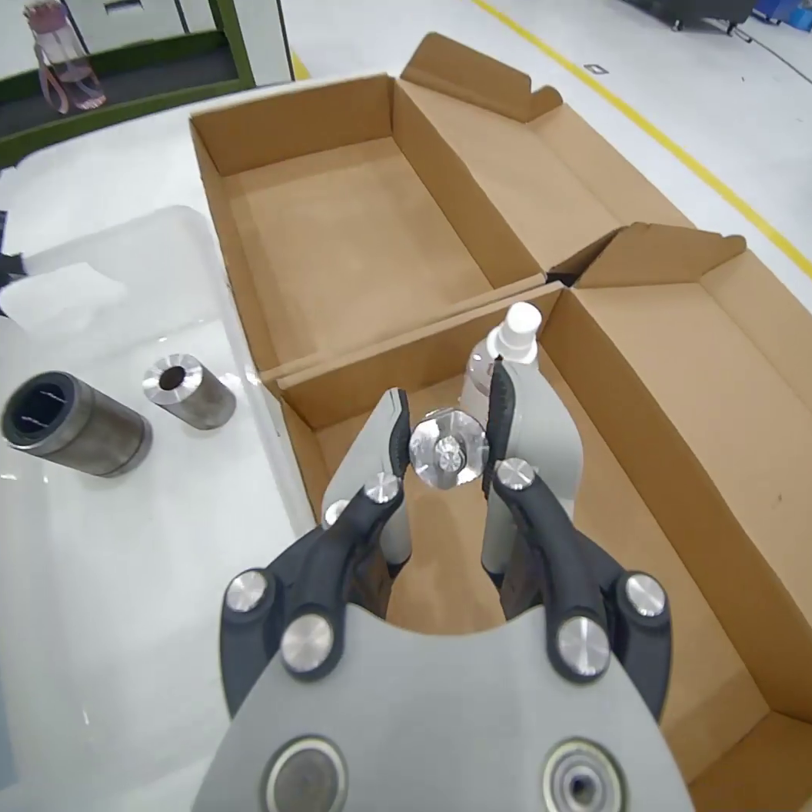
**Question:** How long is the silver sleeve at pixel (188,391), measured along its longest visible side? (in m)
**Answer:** 0.062

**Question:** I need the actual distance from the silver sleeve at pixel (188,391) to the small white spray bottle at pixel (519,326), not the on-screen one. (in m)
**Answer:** 0.220

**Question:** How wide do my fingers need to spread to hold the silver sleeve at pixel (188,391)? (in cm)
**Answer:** 3.8

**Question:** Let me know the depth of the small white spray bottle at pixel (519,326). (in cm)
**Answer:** 16.5

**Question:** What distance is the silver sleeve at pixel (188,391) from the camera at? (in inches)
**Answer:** 9.4

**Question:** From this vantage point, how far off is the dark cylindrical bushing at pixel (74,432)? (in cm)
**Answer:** 21.2

